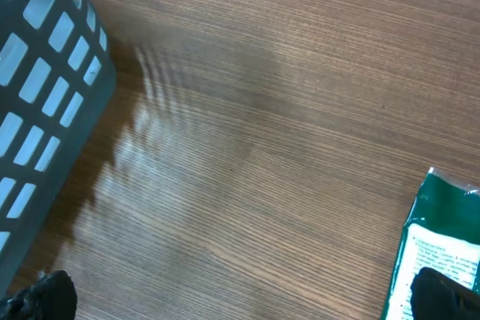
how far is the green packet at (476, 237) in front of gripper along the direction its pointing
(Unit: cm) 12.0
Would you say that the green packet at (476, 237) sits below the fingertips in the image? no
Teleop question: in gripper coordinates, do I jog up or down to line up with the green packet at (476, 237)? down
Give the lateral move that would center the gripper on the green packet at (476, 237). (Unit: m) 0.170 right
